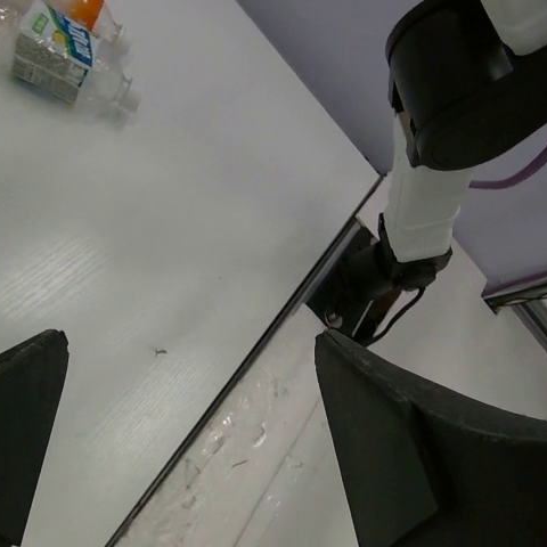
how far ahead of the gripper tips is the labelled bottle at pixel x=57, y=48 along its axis 0.345 metres
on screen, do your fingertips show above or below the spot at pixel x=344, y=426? Above
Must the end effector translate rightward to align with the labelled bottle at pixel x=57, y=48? No
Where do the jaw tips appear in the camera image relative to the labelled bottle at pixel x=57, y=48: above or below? Below
